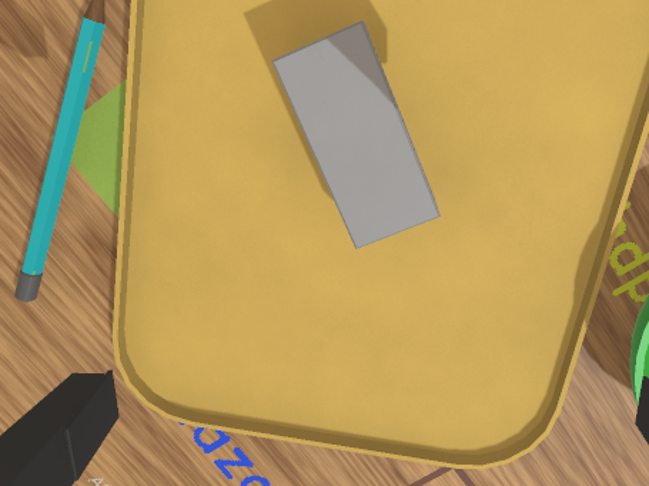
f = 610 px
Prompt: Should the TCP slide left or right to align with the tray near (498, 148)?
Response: right

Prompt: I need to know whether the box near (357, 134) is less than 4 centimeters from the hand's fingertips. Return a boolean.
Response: false

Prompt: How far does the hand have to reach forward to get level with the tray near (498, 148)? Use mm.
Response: about 128 millimeters

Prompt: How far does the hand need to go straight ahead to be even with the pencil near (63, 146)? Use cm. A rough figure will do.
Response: about 12 centimeters

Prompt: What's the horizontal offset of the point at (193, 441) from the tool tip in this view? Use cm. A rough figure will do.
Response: 8 centimeters to the left

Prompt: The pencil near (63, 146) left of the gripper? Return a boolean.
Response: true

